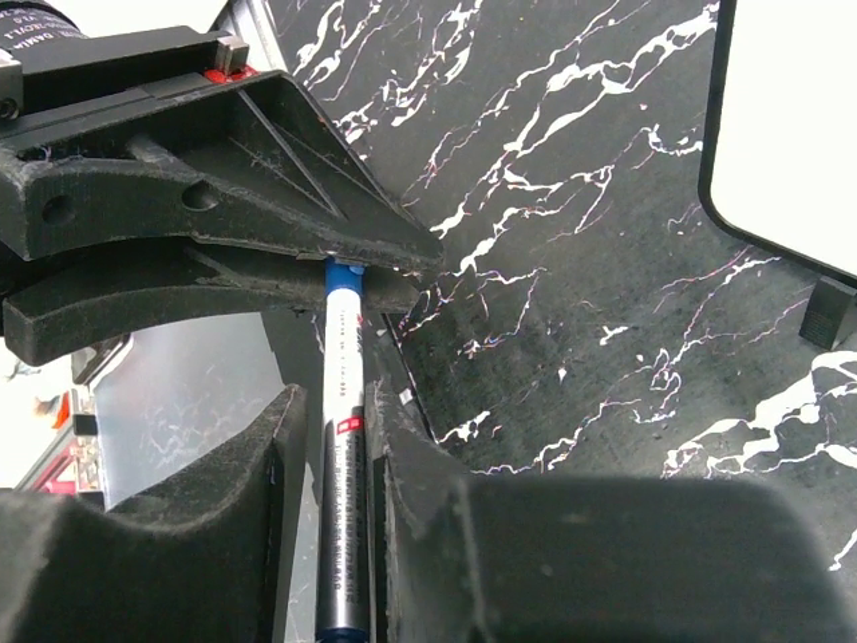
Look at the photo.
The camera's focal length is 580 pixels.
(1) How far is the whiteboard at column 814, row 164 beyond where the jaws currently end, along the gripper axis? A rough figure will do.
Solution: 4 in.
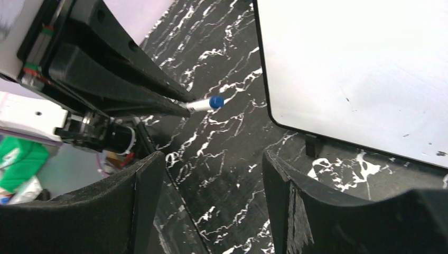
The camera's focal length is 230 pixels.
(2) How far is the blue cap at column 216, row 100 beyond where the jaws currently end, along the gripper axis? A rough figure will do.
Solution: 2 in.
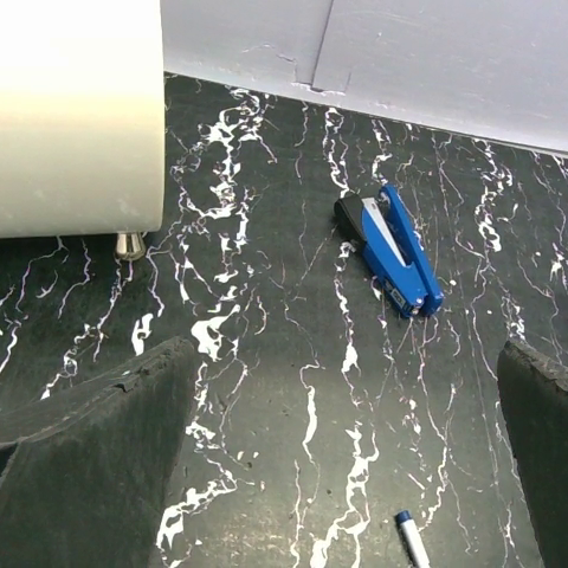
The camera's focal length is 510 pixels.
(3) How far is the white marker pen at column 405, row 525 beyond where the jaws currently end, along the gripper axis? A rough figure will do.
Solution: 1 in.
